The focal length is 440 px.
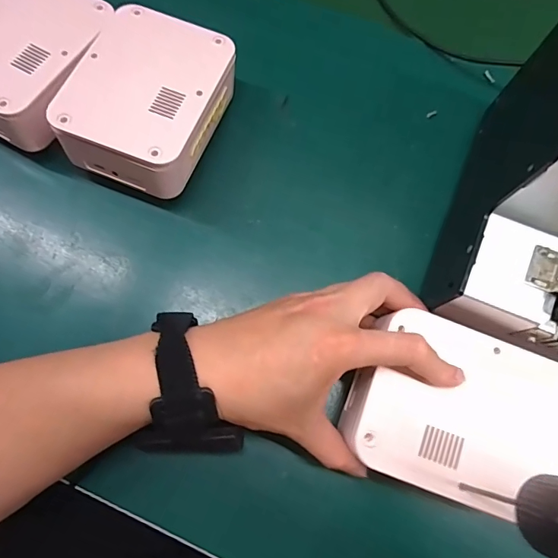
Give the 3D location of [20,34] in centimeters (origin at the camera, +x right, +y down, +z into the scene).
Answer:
(-19.5, -18.4, 32.0)

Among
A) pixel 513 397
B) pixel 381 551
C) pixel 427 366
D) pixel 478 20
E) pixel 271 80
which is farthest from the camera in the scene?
pixel 478 20

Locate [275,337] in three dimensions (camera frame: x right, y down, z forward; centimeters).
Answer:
(-0.2, 3.3, 24.1)

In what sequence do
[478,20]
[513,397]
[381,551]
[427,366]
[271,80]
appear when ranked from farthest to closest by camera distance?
[478,20] > [271,80] > [381,551] > [513,397] > [427,366]

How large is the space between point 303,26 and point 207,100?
153 millimetres

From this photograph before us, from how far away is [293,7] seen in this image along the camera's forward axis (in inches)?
16.12

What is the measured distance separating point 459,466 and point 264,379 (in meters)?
0.13

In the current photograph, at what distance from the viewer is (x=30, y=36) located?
0.32 metres

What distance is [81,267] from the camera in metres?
0.33

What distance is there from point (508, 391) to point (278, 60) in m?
0.32

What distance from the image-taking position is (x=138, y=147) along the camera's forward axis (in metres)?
0.28

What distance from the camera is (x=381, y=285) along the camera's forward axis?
0.28 metres

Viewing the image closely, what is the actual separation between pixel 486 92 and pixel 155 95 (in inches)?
10.75

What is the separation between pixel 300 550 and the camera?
0.975 ft

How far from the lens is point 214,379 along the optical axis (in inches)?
9.26

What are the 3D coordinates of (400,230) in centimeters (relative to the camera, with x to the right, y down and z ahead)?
(9.3, -3.7, 34.7)

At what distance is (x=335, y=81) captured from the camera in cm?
38.6

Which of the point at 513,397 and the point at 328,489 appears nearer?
the point at 513,397

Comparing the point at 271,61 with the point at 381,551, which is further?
the point at 271,61

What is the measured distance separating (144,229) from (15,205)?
0.11 m

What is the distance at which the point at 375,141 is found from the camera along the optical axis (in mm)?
370

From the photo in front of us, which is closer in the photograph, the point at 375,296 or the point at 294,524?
the point at 375,296

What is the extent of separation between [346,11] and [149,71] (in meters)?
0.20
